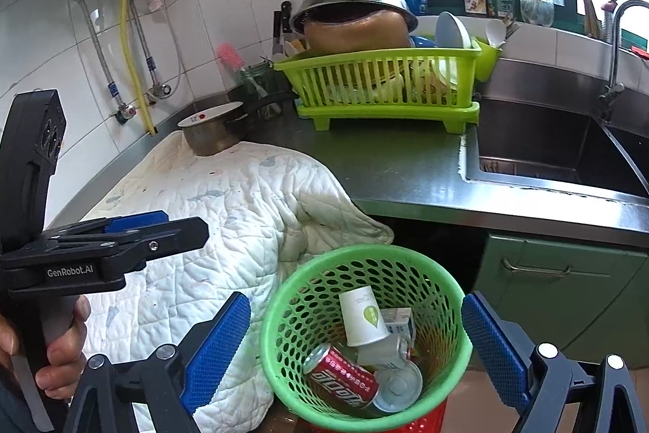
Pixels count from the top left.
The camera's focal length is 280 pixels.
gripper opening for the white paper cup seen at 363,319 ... 6 cm
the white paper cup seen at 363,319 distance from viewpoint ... 39 cm
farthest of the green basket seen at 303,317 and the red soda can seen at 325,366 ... the green basket
